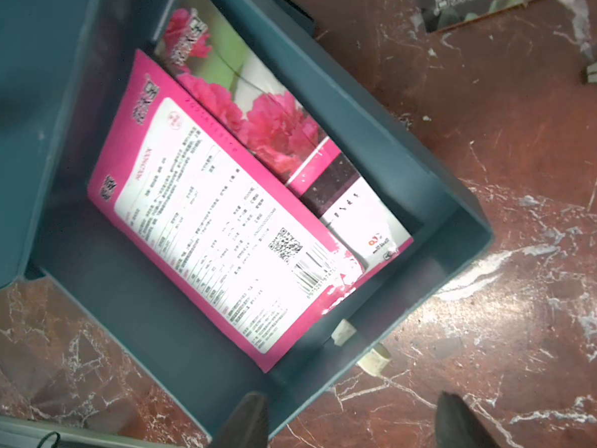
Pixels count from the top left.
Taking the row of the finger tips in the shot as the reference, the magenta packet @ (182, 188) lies above it.
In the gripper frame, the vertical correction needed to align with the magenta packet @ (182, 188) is 1.0 cm up.
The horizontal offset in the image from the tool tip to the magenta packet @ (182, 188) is 10.5 cm left.
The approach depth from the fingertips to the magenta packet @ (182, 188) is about 13.1 cm.
